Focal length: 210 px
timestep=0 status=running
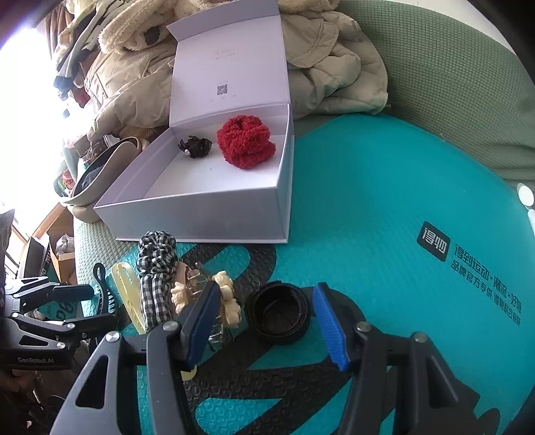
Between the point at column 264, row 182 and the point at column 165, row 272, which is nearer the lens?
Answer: the point at column 165, row 272
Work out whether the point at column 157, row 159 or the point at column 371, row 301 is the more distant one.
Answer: the point at column 157, row 159
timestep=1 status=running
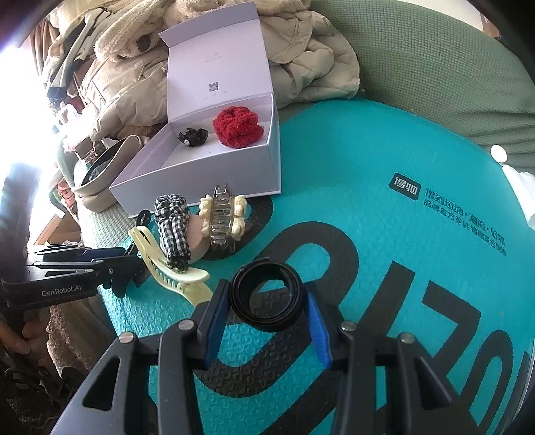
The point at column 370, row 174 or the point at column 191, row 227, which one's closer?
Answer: the point at column 191, row 227
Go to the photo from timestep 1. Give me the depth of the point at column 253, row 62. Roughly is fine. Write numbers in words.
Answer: thirty centimetres
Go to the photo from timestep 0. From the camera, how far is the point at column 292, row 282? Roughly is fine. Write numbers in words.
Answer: sixteen centimetres
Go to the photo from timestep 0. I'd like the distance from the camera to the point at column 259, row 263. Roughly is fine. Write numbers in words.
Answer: eighteen centimetres
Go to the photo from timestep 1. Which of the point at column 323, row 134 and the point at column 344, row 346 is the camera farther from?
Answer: the point at column 323, row 134
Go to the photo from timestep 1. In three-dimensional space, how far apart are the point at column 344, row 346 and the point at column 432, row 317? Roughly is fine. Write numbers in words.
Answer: twelve centimetres
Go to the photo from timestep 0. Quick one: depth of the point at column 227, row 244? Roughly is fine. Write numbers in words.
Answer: nineteen centimetres
